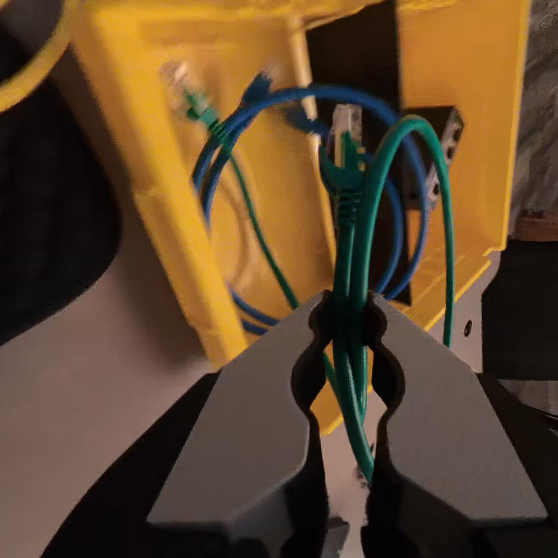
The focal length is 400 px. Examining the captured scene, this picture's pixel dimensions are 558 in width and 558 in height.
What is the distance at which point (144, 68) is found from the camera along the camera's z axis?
181mm

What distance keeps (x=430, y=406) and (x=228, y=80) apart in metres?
0.24

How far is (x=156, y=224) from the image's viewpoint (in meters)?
0.21

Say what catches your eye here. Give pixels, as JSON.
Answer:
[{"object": "blue ethernet cord", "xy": [424, 210]}, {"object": "clear-tipped plug", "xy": [345, 126]}, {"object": "green ethernet cord", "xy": [349, 266]}, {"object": "yellow ethernet cord", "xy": [58, 45]}]

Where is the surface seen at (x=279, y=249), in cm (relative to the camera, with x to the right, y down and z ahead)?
(0.5, -2.0, 31.0)

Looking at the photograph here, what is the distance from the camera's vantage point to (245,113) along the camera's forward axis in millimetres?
242

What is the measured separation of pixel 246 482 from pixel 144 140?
0.507 ft

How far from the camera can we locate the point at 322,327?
0.414ft

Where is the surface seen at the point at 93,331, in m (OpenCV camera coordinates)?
(-0.096, 0.031, 0.237)

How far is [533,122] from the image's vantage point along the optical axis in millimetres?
2603

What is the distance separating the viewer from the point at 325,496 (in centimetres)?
7.7

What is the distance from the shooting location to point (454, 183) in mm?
376

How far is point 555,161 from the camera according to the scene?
10.371 feet
